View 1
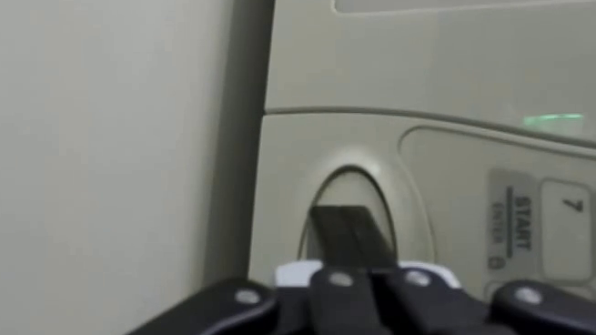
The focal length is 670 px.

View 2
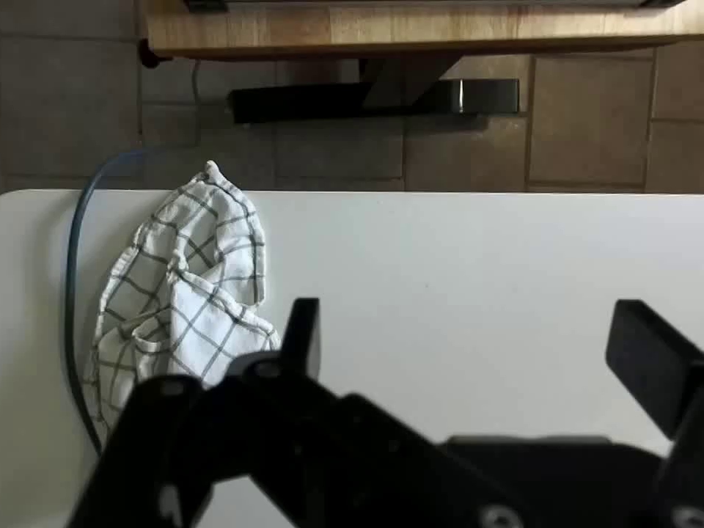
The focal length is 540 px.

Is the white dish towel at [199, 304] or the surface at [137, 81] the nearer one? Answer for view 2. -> The white dish towel at [199, 304].
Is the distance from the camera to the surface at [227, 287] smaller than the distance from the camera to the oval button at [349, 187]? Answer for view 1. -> yes
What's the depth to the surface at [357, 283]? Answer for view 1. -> Maybe 12.9 centimeters.
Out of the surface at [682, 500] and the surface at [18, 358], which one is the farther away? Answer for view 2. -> The surface at [18, 358] is further.
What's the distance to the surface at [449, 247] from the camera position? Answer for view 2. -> That's 58.1 centimeters.
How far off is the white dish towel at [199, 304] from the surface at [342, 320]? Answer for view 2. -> It's about 15.2 centimeters.
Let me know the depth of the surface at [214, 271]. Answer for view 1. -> The camera is 21.2 centimeters from the surface at [214, 271].
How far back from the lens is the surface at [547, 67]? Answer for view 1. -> About 18.4 centimeters from the camera.
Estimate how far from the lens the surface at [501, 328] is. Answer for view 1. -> I'd say 10.9 centimeters.
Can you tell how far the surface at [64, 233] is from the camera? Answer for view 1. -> About 13.9 centimeters from the camera.
